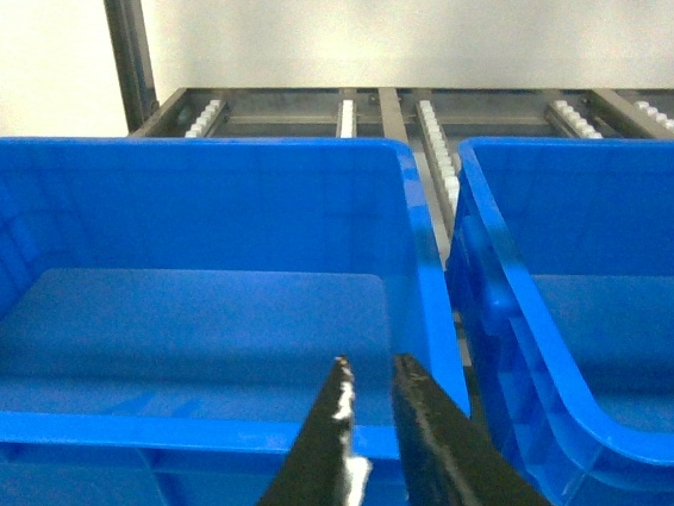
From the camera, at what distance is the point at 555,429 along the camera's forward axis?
0.716 ft

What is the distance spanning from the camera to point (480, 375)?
35.5 cm

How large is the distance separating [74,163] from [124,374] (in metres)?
0.210

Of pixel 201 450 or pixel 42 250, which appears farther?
pixel 42 250

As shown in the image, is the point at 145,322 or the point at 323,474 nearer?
the point at 323,474

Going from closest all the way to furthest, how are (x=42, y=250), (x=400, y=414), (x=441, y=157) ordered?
(x=400, y=414)
(x=42, y=250)
(x=441, y=157)

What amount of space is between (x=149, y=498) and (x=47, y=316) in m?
0.331

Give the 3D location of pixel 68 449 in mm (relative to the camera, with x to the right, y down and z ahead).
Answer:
(-110, 81, 193)

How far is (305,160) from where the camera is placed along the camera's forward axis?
17.49 inches

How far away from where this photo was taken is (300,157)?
0.444 metres

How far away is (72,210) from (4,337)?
0.140 m

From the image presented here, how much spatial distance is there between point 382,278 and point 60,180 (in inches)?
13.37

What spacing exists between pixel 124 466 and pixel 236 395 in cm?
21.2

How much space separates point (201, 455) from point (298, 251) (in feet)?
1.083

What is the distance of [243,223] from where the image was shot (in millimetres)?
488

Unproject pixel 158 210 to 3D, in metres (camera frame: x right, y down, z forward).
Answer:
(-0.181, -0.043, 0.488)

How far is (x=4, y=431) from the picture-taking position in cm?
18.0

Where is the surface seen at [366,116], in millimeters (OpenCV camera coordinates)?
(58, -275, 977)

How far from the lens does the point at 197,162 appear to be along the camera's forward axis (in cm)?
45.4

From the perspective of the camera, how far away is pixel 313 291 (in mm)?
496

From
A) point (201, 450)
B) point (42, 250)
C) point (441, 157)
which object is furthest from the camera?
point (441, 157)

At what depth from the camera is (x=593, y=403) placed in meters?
0.206
